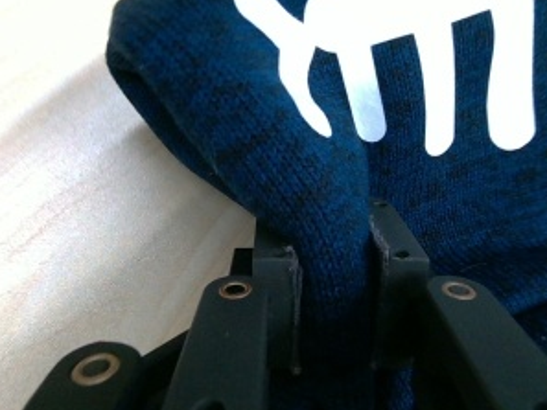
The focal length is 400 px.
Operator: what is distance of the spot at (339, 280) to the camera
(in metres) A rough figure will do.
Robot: The depth is 0.08 metres.
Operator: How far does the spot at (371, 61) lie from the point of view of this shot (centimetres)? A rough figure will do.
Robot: I'd say 10 centimetres.
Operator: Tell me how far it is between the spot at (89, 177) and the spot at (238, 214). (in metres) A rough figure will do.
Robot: Roughly 0.04 metres.
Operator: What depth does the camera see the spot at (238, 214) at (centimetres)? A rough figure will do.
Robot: Close to 13 centimetres.
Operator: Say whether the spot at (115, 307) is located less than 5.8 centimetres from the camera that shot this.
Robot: no
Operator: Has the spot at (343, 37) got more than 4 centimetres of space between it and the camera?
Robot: yes
